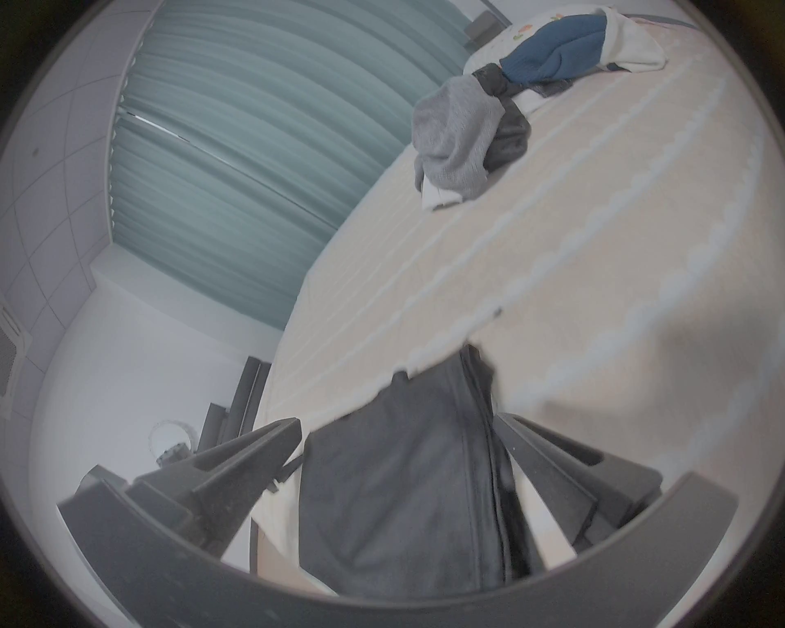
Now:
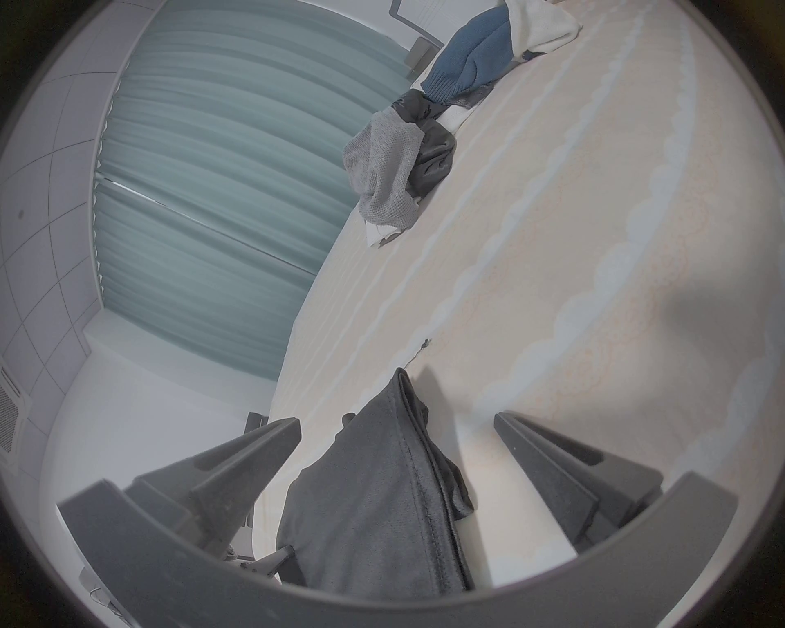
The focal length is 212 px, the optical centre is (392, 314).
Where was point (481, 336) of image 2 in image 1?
[559, 315]
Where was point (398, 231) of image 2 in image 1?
[460, 199]
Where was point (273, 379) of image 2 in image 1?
[279, 327]
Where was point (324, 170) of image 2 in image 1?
[362, 123]
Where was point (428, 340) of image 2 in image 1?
[501, 310]
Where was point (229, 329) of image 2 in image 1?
[240, 272]
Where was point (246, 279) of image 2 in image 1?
[264, 224]
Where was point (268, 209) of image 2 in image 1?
[297, 155]
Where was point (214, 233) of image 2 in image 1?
[237, 173]
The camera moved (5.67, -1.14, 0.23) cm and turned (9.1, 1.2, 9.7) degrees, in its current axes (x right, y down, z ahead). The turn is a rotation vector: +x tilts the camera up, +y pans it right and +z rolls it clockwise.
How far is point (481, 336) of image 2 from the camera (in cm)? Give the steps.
In image 1: (559, 315)
Lens distortion: too large to triangulate
Depth ≈ 11.8 cm
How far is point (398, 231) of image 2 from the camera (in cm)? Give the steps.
In image 1: (460, 199)
Lens distortion: too large to triangulate
Depth ≈ 28.7 cm
